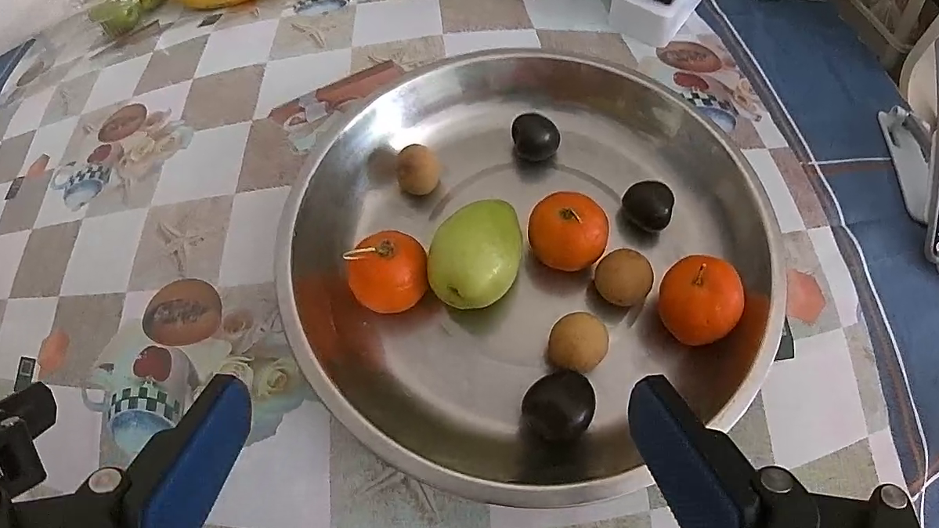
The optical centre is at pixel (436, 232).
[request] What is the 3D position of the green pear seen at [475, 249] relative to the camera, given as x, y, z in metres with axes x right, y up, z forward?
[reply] (0.016, -0.001, 0.196)
